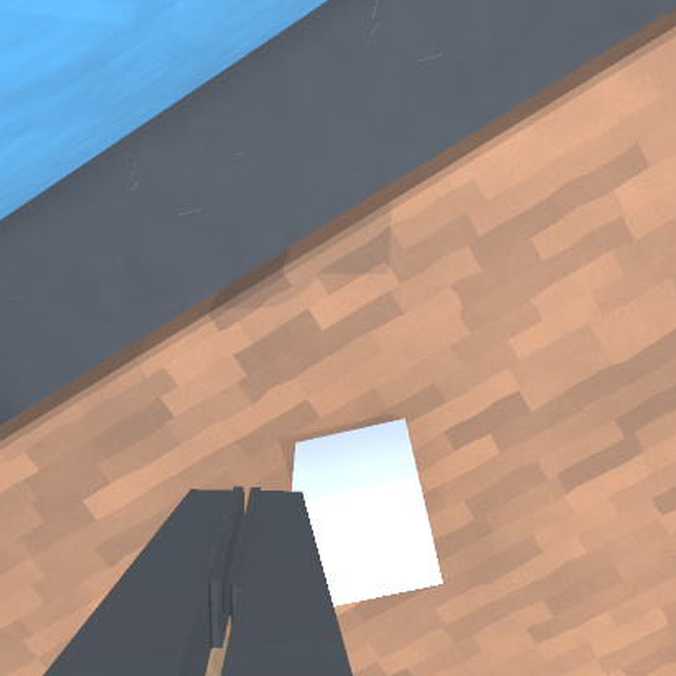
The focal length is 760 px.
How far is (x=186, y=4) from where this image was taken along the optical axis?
1.296ft

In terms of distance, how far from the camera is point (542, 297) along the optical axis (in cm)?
23.2

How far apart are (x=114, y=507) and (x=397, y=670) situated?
0.117 meters

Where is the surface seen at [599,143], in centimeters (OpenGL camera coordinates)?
(7.5, 5.6, -21.6)

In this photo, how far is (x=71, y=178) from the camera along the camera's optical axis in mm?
1009

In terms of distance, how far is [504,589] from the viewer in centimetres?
26.8

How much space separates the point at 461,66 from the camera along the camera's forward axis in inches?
38.06

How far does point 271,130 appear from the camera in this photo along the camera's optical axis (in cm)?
99.1

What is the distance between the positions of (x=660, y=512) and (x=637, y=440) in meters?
0.029

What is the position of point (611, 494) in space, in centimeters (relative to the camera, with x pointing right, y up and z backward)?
(9.0, -5.2, -25.5)

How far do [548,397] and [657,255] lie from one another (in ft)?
0.178

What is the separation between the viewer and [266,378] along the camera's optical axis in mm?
240

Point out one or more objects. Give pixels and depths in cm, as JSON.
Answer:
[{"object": "cube", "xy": [366, 512], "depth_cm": 21.5}]

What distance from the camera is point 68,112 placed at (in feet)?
1.630
